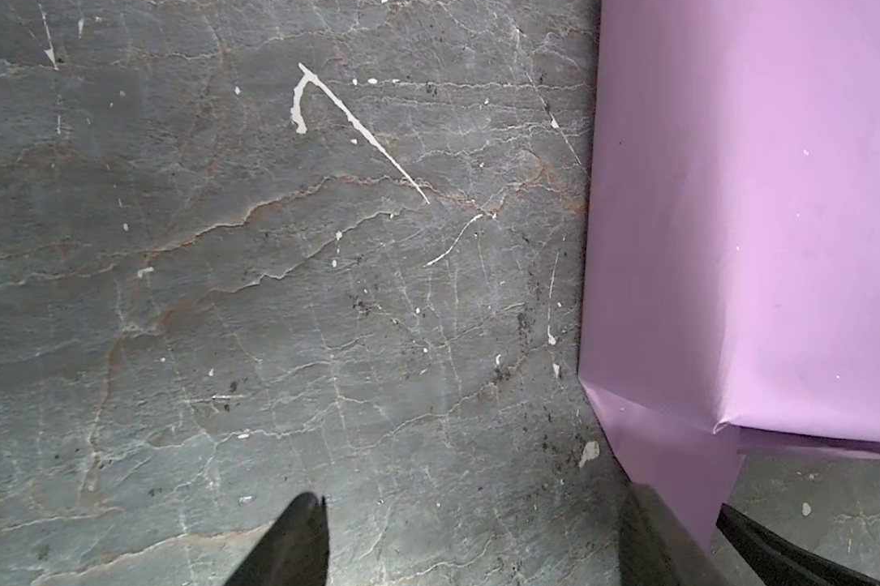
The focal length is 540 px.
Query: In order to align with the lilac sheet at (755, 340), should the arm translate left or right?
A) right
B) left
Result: A
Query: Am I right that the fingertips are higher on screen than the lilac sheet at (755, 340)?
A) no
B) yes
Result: A
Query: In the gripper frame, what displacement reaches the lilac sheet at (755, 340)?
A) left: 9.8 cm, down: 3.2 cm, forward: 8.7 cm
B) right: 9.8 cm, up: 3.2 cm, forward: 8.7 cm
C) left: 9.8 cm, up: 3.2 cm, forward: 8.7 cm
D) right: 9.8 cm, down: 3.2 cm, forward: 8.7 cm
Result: D
